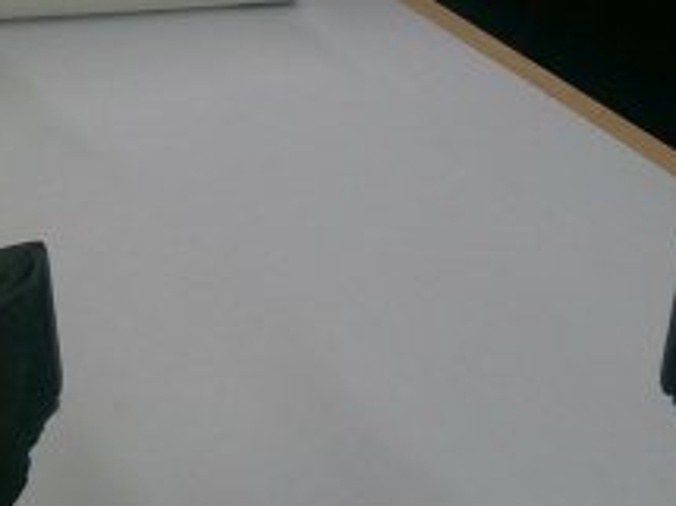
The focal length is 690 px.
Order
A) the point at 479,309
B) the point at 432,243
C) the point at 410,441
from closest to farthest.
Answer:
the point at 410,441, the point at 479,309, the point at 432,243

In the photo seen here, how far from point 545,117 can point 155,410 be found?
0.319m

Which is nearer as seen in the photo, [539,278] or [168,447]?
[168,447]

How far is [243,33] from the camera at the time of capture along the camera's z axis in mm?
376

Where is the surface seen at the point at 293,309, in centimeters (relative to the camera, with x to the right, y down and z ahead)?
(-1.5, 1.9, 23.2)

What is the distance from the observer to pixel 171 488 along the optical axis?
17.2cm

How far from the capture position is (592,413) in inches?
9.54

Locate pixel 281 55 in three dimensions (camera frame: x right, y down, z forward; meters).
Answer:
(-0.031, -0.109, 0.372)

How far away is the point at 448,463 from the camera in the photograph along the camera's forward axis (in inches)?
8.13

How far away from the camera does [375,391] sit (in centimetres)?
21.7

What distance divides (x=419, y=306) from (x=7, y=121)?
6.77 inches

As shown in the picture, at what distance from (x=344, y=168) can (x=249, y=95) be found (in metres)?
0.063

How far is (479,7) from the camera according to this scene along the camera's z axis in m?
1.543

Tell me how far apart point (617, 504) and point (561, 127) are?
0.846 feet

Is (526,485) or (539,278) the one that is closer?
(526,485)

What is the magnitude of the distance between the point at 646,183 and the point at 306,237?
229 mm

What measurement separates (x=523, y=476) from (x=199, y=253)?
0.415ft

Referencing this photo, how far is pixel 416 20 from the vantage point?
0.477 m

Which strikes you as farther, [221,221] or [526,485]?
[221,221]

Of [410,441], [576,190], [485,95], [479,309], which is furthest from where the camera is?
[485,95]

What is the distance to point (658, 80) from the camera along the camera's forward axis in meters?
1.640

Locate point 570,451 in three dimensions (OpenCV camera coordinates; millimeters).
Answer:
(74, 63, 226)

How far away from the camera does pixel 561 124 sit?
420 mm
